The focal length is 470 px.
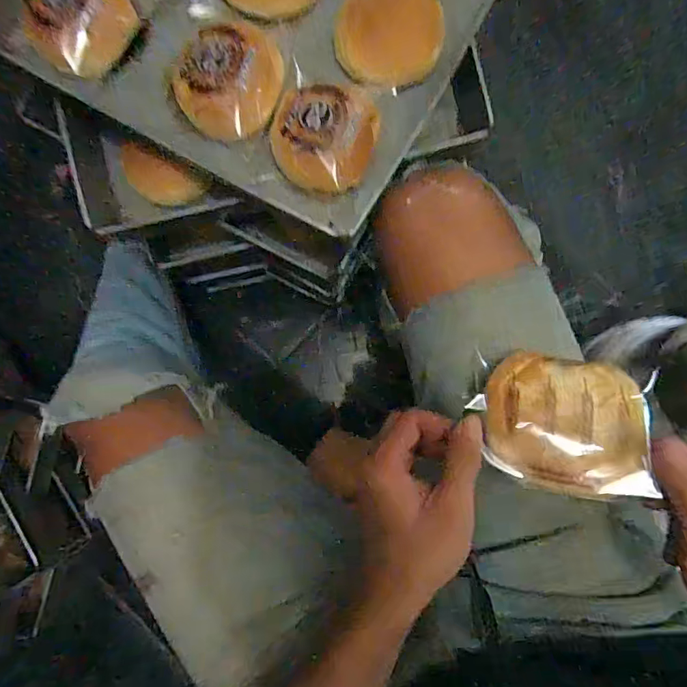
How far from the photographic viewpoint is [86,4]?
43.3cm

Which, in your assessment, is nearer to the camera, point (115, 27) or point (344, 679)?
point (344, 679)

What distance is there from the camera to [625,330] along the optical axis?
2.428ft

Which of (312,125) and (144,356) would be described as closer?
(312,125)

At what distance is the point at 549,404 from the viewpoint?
0.324 meters

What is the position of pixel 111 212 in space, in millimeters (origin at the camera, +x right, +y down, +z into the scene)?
(-253, -144, 519)

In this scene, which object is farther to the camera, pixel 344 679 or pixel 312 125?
pixel 312 125

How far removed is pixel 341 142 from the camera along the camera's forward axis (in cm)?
42.4

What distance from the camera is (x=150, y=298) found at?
0.655 metres

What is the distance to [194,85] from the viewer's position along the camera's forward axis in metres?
0.427

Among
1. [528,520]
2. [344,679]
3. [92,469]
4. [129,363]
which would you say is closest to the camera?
[344,679]

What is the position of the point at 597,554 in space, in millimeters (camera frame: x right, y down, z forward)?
(192, 160, 360)

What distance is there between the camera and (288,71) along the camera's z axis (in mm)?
455

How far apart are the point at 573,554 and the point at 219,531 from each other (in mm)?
298

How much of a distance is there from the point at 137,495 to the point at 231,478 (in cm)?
8.4

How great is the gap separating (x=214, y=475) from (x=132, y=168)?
32.6 centimetres

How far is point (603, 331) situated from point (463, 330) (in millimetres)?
504

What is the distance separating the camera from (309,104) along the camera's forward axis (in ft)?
1.374

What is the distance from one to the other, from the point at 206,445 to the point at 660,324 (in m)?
0.642

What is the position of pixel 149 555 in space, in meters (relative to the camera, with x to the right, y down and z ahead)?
(-0.170, 0.186, 0.417)

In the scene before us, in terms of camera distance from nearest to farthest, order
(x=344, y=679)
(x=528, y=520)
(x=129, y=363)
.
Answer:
1. (x=344, y=679)
2. (x=528, y=520)
3. (x=129, y=363)

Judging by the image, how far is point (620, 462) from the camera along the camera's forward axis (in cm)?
30.4

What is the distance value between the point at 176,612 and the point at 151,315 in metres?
0.368
